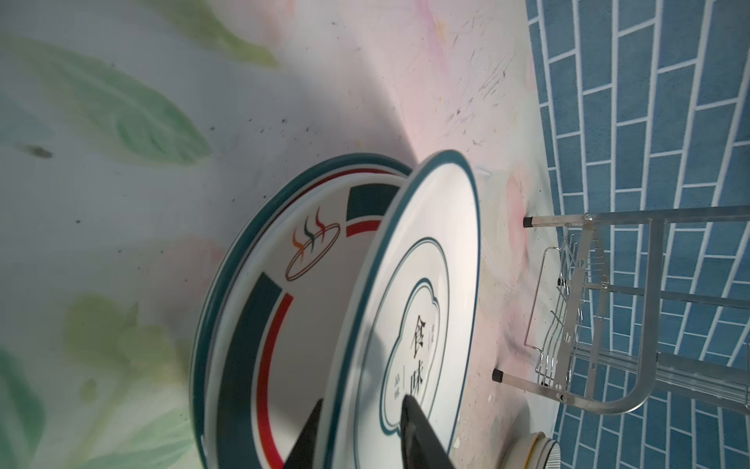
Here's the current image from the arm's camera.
1. Would you need to slide right to line up with the white plate near (404,339)? Return a boolean.
true
